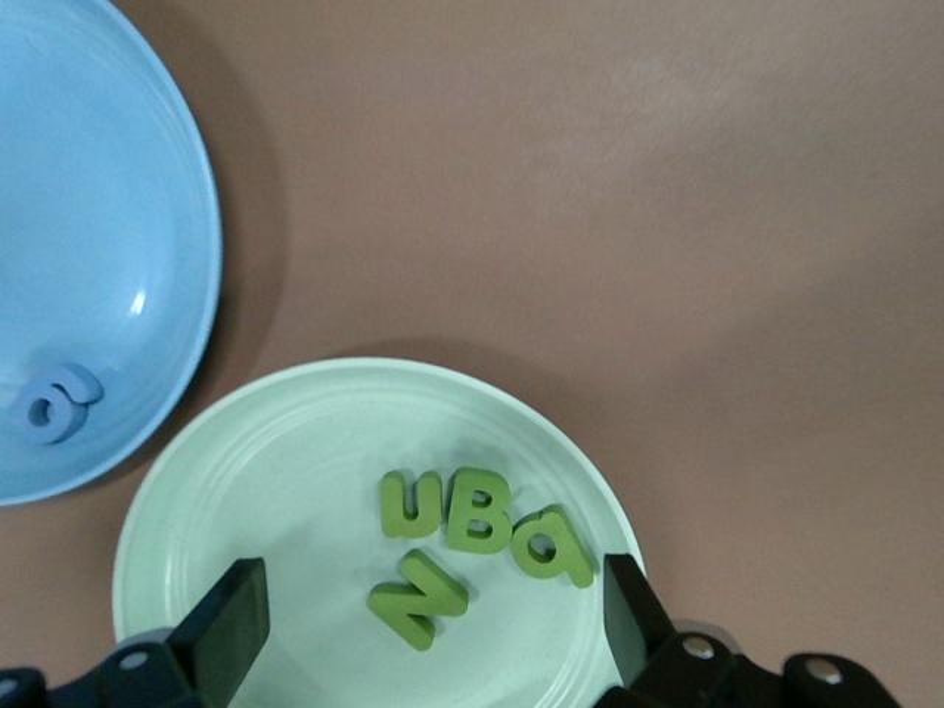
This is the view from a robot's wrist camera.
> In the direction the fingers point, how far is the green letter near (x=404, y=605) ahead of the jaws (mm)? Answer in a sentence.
To be level with the green letter near (x=404, y=605), the gripper must still advance 53 mm.
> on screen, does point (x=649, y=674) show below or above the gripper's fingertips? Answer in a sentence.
Point (x=649, y=674) appears below the gripper's fingertips in the frame.
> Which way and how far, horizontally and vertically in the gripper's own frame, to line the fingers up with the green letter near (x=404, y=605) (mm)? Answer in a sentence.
The sideways and vertical offset from the gripper's axis to the green letter near (x=404, y=605) is 16 mm left and 44 mm down.
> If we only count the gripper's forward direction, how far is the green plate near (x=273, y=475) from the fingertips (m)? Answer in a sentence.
Along the gripper's pointing direction, the green plate near (x=273, y=475) lies ahead of the fingertips by 0.061 m.
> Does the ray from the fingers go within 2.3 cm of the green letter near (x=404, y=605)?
no
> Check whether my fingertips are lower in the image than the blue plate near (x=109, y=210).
Yes.
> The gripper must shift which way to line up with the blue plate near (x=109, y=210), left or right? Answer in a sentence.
The blue plate near (x=109, y=210) is positioned to the gripper's left.
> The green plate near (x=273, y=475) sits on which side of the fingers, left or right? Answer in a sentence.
Measured against the claw, the green plate near (x=273, y=475) lies left.
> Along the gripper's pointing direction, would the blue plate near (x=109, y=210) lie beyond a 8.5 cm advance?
no
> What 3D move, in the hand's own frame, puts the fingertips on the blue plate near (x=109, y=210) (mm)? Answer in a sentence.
In the gripper's frame, the offset from the fingertips to the blue plate near (x=109, y=210) is 128 mm left, 109 mm up and 67 mm forward.
